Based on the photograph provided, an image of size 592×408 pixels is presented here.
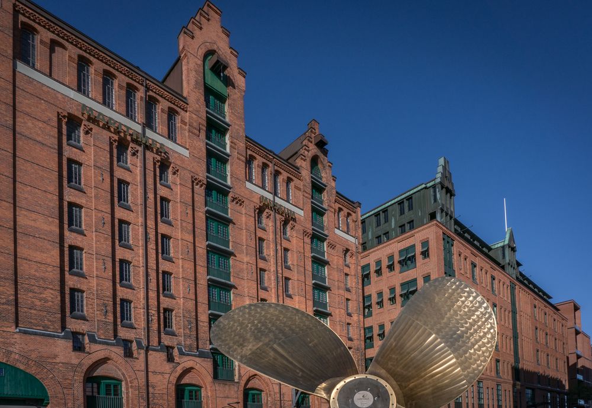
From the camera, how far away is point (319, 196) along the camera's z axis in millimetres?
56031

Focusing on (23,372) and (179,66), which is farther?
(179,66)

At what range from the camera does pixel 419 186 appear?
69.9m

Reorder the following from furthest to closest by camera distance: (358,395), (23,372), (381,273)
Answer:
1. (381,273)
2. (23,372)
3. (358,395)

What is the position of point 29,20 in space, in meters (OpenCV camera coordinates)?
(-13.88, -9.55, 33.22)

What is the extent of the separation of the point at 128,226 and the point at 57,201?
4.95m

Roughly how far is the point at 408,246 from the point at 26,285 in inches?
1741

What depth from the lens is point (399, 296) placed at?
6581 centimetres

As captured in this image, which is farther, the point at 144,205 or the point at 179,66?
the point at 179,66

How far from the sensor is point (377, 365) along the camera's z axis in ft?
62.8

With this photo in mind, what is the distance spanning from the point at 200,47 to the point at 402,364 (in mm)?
31587

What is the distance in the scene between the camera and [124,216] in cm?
3612

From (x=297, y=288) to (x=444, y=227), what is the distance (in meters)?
23.3

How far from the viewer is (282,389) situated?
4553 cm

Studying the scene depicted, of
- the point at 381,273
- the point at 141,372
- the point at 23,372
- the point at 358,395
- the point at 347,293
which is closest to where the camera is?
the point at 358,395

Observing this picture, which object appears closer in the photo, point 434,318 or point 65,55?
point 434,318

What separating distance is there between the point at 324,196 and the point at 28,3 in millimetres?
30043

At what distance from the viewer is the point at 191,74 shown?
43312 mm

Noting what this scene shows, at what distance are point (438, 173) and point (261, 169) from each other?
28342 mm

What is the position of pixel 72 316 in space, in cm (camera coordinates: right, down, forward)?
(-1118, 563, 3194)

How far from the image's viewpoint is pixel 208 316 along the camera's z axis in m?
40.4

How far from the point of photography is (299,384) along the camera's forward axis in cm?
1938

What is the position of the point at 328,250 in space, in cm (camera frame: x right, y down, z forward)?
(279, 399, 5512)
